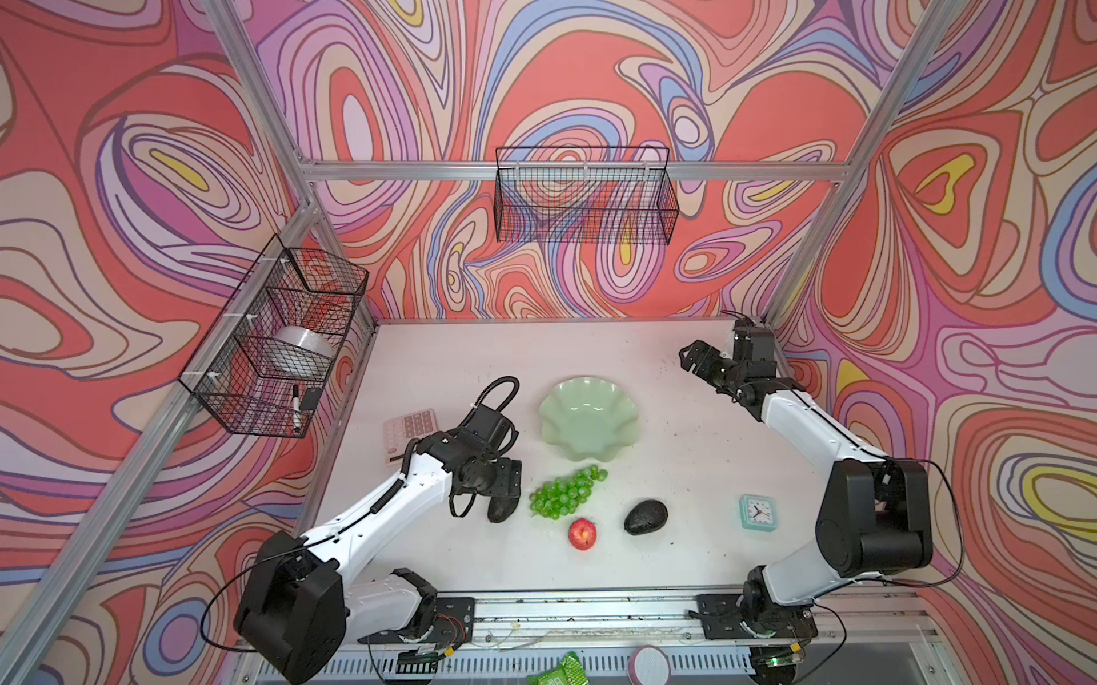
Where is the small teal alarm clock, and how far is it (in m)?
(758, 512), 0.858 m
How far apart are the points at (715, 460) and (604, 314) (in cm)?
53.0
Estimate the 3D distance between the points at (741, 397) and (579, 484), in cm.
37.2
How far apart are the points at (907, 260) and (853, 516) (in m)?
0.60
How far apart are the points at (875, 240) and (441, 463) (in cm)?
95.7
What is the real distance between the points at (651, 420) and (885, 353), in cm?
49.4
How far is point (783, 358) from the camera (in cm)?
121.9
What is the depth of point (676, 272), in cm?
116.8
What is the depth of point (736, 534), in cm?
85.5
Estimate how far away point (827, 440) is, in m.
0.53
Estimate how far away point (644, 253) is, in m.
1.12
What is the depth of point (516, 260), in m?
1.12
